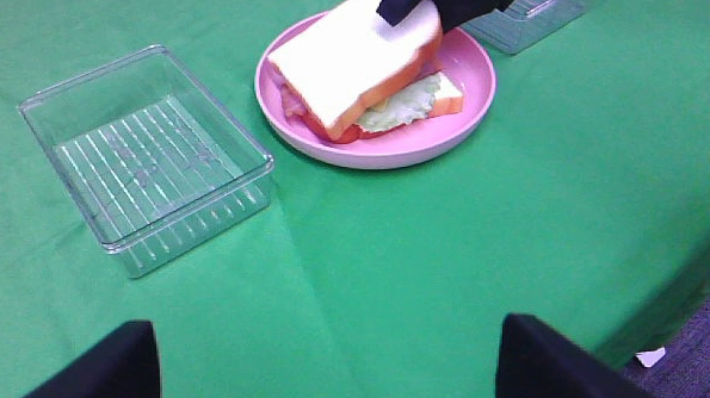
Tell me how the hand must move, in its own frame, to be at the bread slice at pixel (350, 60). I need it in centimetres. Just the number. Count right and up and forward as positive. -> 2.6, 1.0, 40.0
How big is the gap between the gripper tips and the plate at pixel (414, 143), in centimetres? Just the number. -> 39.4
